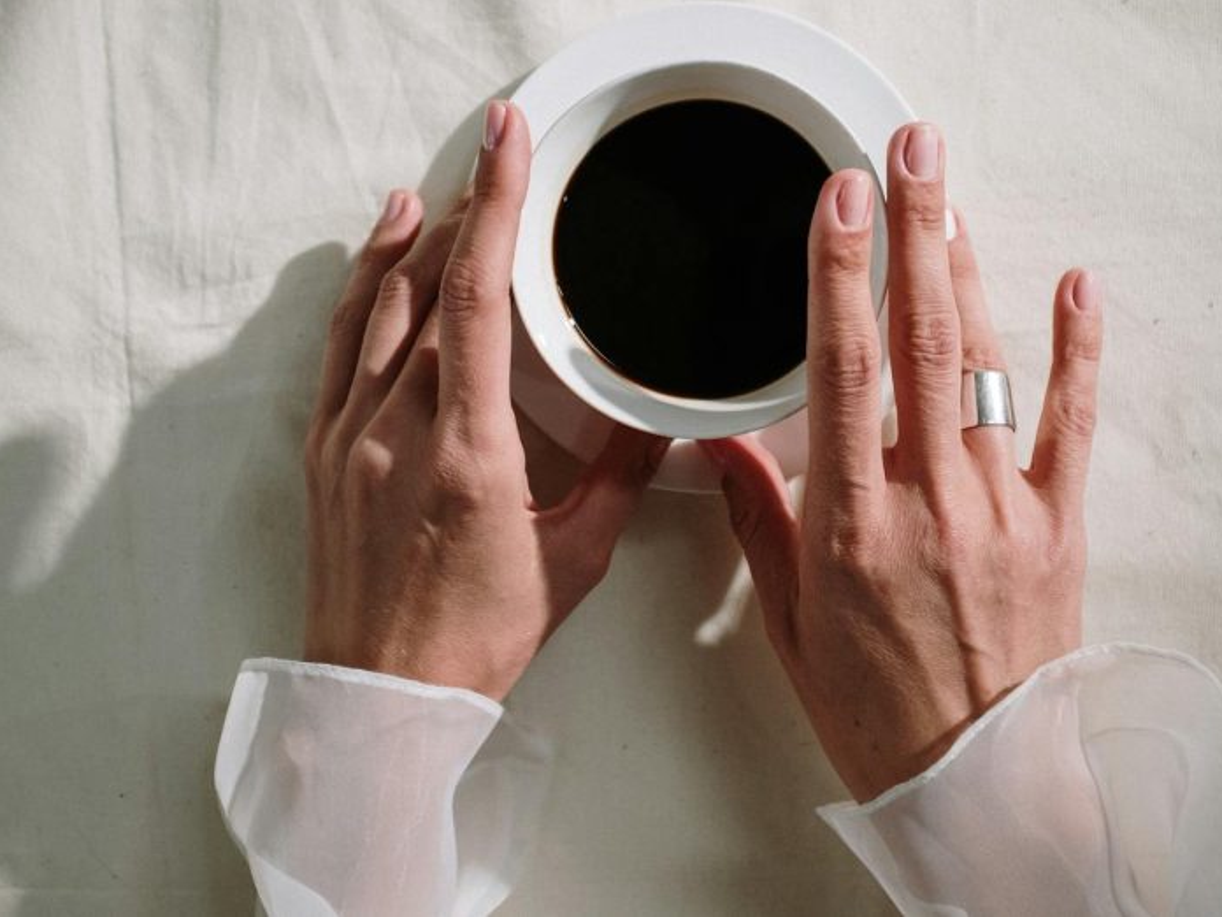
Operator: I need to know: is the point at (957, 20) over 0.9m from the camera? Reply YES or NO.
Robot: NO.
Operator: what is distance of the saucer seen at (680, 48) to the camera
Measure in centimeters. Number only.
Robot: 44.1
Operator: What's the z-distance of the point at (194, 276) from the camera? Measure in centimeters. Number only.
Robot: 49.2
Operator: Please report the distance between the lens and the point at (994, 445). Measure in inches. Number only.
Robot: 17.2
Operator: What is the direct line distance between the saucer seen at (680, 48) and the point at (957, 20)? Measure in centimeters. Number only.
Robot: 10.0
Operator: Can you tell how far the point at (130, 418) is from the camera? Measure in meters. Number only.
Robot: 0.494
